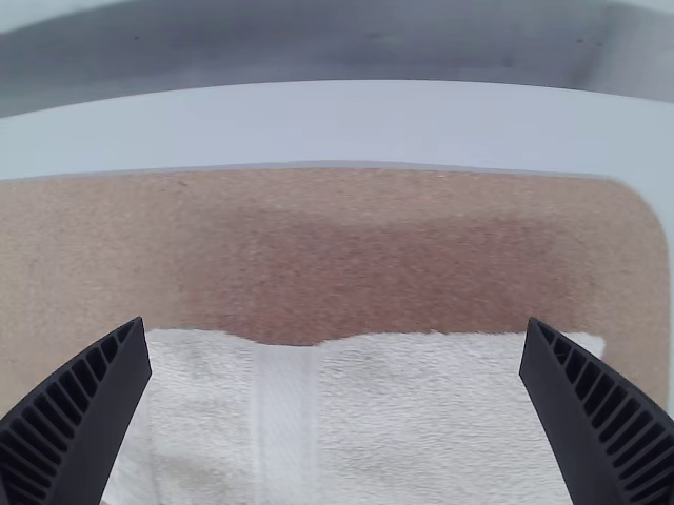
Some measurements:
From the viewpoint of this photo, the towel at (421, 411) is 26 centimeters away.
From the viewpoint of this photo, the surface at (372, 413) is 26 centimeters away.
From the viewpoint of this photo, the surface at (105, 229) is 29 centimeters away.
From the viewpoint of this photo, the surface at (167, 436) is 27 centimeters away.
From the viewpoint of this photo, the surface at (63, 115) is 32 centimeters away.
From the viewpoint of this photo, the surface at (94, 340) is 28 centimeters away.
